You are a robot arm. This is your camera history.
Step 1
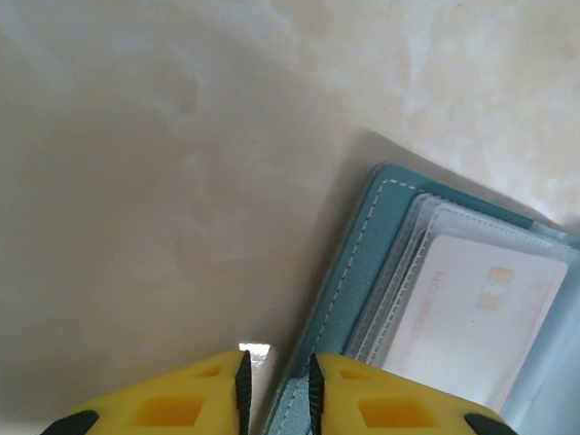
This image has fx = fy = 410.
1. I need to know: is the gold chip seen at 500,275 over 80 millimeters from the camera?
Yes.
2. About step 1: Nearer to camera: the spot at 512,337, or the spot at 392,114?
The spot at 392,114.
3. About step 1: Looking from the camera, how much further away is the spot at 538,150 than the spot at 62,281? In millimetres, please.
37 millimeters.
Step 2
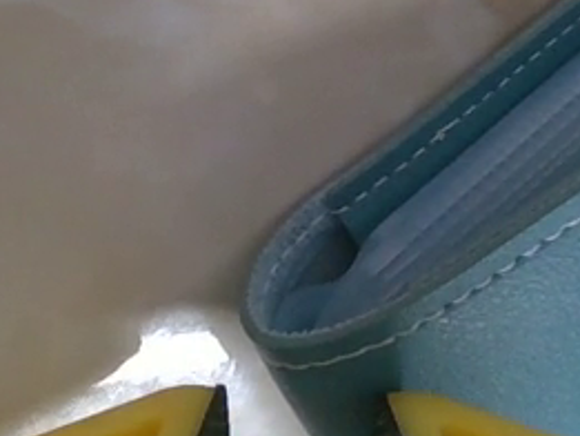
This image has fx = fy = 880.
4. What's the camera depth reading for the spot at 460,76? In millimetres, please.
115 millimeters.
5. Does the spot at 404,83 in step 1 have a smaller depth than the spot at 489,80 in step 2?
Yes.
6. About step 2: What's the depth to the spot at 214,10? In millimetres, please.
95 millimeters.
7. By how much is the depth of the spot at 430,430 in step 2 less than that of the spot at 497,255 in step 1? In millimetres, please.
22 millimeters.
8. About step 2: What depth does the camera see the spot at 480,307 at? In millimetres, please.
93 millimeters.
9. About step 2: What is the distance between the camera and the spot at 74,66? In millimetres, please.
90 millimeters.
